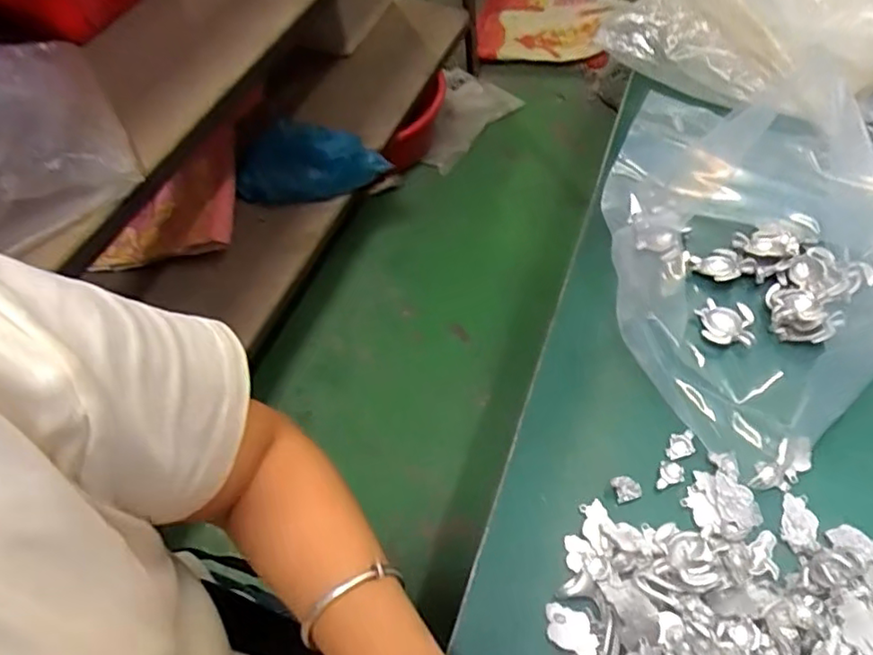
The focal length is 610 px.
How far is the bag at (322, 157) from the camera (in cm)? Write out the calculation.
Opposite edges: (237, 166), (391, 166)
True span ≈ 31.2 cm
Span in the image = 391 - 237 = 154 px
Depth = focal length × true span / span in the image = 610 × 31.2 / 154 = 123.6 cm
